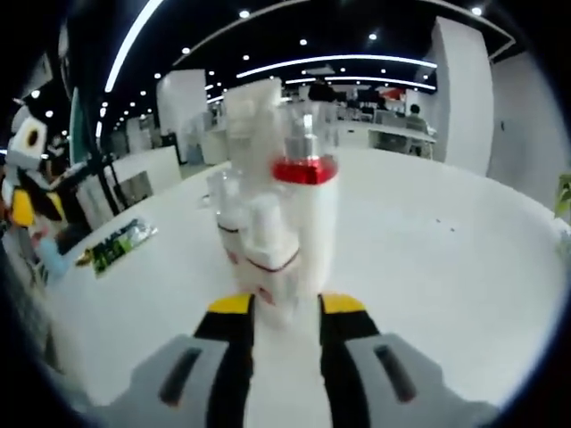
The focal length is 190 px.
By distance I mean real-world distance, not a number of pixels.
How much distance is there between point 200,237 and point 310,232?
208mm

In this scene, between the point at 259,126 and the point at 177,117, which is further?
the point at 177,117

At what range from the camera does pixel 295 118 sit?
102mm

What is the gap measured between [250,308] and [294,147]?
0.311ft

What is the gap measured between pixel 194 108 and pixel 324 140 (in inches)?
188.73

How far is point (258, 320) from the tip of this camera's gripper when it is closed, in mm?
60

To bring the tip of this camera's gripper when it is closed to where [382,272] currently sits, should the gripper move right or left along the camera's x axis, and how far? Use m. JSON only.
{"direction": "right", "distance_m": 0.096}

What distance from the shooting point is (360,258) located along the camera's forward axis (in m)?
0.206

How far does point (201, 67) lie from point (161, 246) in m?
5.323

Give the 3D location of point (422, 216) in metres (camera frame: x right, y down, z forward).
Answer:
(0.238, 0.008, 0.265)

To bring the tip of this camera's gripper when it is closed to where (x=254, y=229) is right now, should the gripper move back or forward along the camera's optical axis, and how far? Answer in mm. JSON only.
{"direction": "back", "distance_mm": 33}

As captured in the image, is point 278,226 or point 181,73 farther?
point 181,73

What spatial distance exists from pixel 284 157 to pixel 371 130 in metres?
2.129

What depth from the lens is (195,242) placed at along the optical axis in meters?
0.255

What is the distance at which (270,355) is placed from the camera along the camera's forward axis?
0.386 ft

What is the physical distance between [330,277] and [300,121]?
15.4 cm

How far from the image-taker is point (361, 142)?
6.116 feet

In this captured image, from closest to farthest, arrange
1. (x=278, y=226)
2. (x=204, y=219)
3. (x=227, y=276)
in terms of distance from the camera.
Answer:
(x=278, y=226), (x=227, y=276), (x=204, y=219)

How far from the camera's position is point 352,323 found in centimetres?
7.2

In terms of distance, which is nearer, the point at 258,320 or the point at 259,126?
the point at 259,126

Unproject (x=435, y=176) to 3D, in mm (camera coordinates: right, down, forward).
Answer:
(467, -112, 440)

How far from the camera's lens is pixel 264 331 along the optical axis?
13.8cm

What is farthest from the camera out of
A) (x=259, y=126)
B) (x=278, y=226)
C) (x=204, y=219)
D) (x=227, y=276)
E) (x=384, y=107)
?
(x=384, y=107)

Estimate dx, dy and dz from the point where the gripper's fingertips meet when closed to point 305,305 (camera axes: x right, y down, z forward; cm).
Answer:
(0.7, 3.2, 3.2)

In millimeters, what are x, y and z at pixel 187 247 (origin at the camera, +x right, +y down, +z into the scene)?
(-145, 52, 244)

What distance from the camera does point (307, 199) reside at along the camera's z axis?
4.29 inches

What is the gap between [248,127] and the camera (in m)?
0.127
